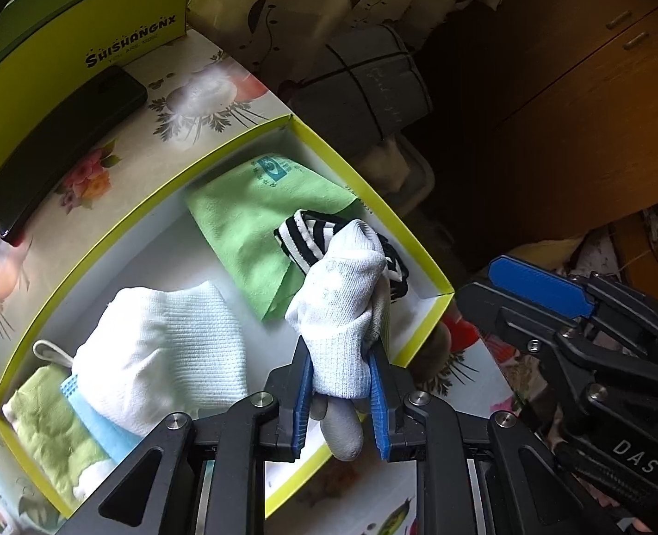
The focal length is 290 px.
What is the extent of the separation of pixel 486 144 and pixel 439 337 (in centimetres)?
71.0

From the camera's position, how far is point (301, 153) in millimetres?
167

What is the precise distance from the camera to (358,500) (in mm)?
147

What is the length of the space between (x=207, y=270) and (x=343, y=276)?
8.6cm

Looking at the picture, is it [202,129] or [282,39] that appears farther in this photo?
[282,39]

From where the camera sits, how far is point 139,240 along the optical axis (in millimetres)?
130

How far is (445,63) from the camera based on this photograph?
56.7 cm

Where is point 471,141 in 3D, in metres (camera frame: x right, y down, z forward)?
(0.405, -0.364, 0.684)

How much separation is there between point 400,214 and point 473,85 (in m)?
0.42

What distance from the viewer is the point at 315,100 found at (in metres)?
0.40

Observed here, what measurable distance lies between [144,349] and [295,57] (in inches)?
13.12

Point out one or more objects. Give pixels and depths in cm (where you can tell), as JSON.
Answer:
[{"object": "black-and-white striped sock", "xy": [308, 239], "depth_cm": 14.2}, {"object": "green cloth", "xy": [247, 221], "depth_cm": 14.9}, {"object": "white knit sock", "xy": [168, 331], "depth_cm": 10.4}, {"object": "green box", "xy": [62, 31]}, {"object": "black case", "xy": [62, 146]}, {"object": "pale green towel", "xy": [47, 428]}]

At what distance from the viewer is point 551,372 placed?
0.229ft

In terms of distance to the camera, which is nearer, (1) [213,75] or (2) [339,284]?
(2) [339,284]

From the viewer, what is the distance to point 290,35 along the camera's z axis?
9.84 inches

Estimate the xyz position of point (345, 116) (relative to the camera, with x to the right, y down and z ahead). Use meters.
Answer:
(0.027, -0.254, 0.431)

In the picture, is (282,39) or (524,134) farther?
(524,134)

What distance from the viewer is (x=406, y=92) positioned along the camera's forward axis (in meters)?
0.48
